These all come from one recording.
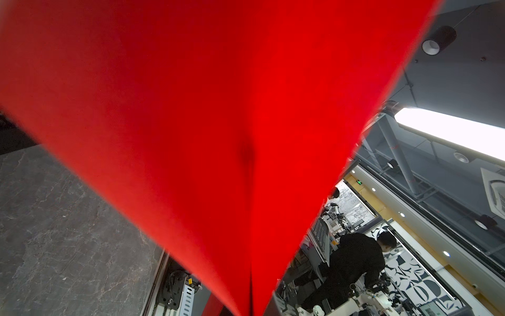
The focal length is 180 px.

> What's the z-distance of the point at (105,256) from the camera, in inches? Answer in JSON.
{"result_in": 17.9}
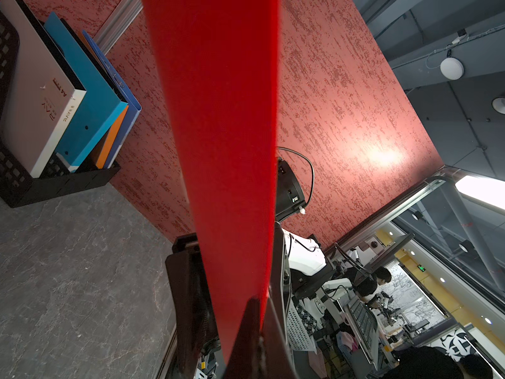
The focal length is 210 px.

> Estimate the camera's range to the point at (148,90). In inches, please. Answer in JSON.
{"result_in": 27.9}
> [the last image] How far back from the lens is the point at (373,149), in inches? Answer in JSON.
{"result_in": 28.7}
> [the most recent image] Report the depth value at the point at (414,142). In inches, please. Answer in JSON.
{"result_in": 28.2}
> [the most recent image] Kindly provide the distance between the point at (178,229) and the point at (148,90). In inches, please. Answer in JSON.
{"result_in": 18.8}
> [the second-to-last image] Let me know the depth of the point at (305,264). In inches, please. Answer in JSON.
{"result_in": 110.5}
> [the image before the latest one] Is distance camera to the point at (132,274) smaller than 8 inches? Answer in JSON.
{"result": false}
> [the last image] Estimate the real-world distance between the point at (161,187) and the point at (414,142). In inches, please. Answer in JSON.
{"result_in": 36.0}
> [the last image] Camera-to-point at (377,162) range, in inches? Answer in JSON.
{"result_in": 29.2}
